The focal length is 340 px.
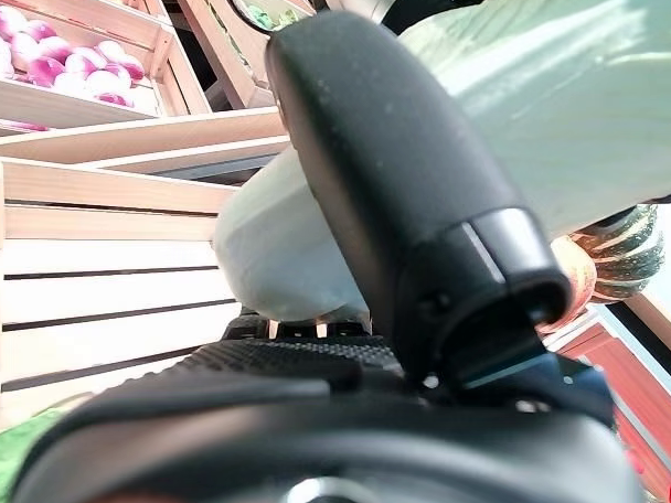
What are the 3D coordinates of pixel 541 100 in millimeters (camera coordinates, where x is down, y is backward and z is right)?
(-40, -86, 54)

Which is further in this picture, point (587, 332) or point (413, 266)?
point (587, 332)

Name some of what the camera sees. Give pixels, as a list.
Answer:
- rounded stem [273,259]

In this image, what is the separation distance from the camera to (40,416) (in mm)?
307

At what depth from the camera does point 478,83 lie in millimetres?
88

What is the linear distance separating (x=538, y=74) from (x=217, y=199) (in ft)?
1.666

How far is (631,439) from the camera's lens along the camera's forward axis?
18.79 inches

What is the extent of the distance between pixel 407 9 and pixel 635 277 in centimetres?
43.7

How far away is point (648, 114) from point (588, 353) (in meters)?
0.571

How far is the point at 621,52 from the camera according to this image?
8.2 centimetres

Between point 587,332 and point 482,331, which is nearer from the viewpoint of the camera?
point 482,331

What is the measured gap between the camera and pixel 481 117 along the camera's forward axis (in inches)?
3.48

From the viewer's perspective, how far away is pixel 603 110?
85 mm

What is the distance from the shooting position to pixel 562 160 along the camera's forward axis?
89 mm

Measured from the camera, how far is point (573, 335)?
20.43 inches

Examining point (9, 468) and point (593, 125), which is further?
point (9, 468)

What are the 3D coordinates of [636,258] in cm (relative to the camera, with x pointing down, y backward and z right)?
(0.8, -39.6, 35.8)

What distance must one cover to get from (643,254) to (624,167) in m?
0.420
